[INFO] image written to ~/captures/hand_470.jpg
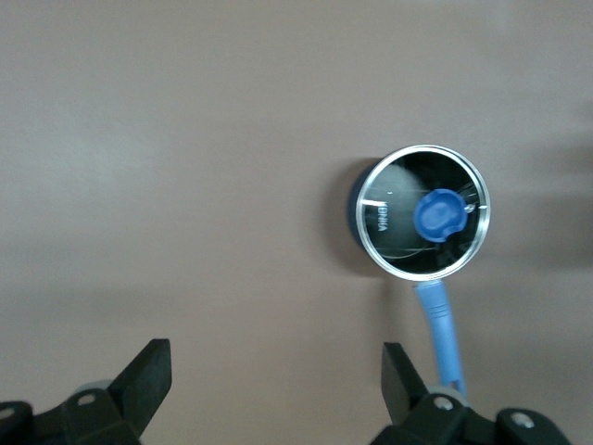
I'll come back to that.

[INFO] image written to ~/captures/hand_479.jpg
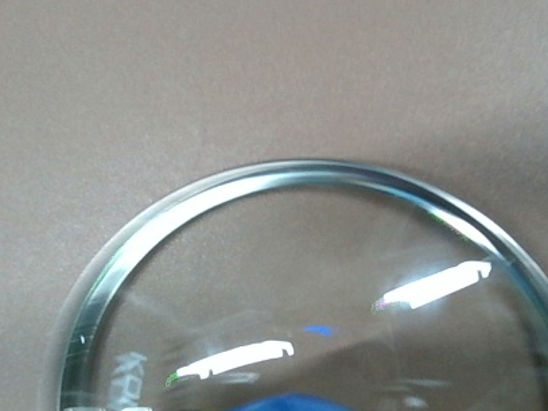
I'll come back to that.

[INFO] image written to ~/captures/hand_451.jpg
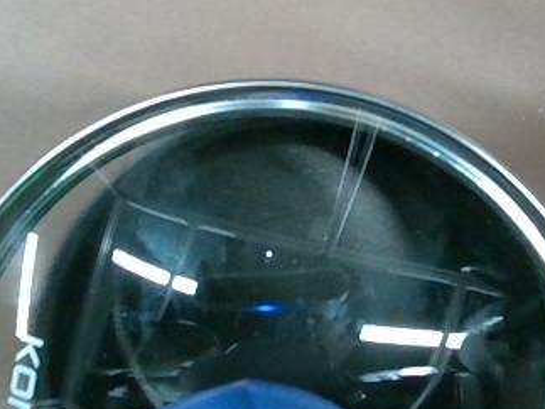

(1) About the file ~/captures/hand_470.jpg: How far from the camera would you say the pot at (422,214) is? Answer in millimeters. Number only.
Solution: 401
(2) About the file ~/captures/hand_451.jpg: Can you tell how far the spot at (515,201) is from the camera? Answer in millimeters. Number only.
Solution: 183
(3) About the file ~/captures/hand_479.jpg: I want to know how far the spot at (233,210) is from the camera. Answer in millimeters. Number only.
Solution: 172
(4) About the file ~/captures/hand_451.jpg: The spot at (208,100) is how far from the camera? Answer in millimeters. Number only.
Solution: 186
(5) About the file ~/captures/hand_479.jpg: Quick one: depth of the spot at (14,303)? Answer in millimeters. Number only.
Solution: 185
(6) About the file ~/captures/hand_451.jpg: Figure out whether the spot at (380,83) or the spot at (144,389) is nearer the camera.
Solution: spot at (144,389)
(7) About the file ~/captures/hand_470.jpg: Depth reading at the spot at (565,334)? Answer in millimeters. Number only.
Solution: 568
